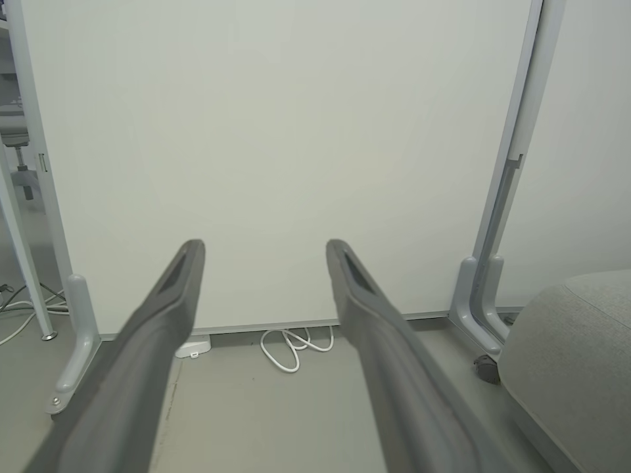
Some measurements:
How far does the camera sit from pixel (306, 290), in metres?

0.797

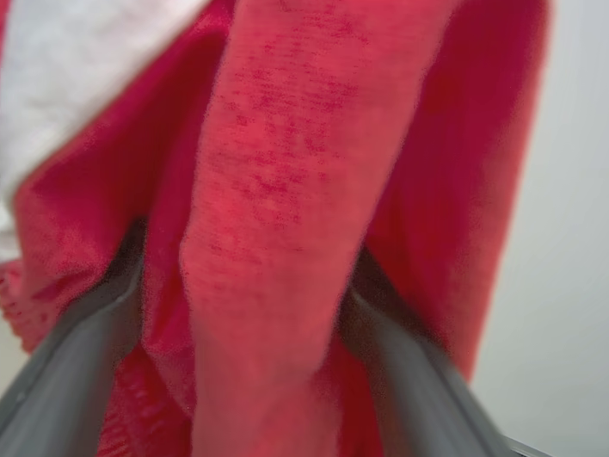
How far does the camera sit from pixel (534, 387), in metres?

0.654

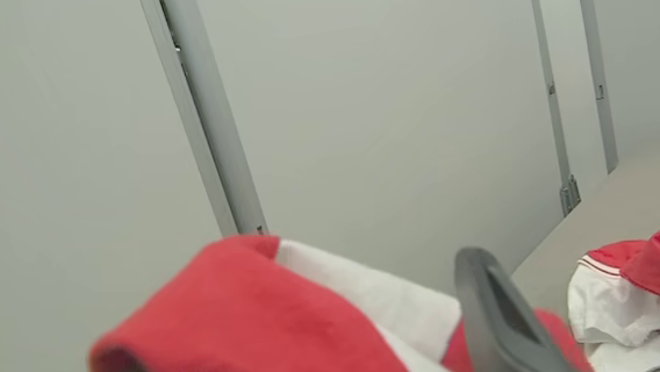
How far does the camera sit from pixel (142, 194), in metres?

0.661

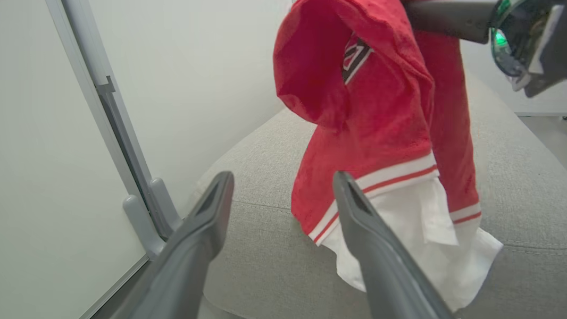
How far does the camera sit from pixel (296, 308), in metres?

0.351

